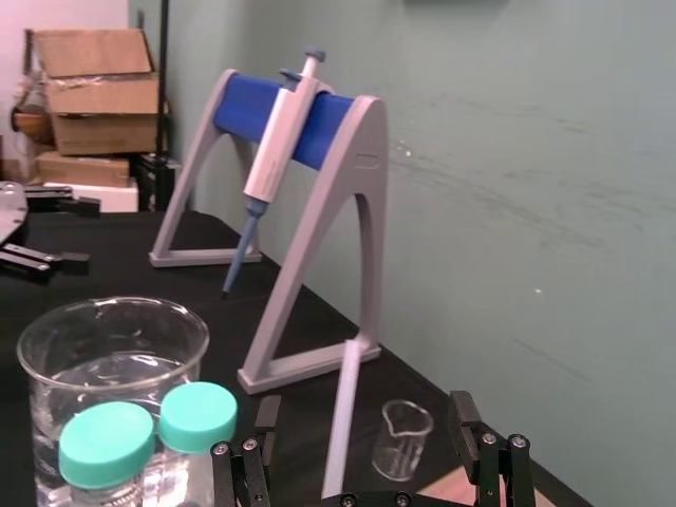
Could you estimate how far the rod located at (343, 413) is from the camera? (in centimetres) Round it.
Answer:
17 cm
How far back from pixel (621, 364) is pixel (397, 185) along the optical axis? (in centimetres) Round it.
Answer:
28 cm
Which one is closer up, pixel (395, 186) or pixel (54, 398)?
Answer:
pixel (54, 398)
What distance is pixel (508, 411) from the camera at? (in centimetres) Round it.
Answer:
68 cm
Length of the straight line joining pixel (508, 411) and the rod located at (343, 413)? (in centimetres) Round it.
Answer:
61 cm
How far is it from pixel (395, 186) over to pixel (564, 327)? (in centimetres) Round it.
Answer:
40 cm
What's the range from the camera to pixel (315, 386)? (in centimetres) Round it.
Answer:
42 cm
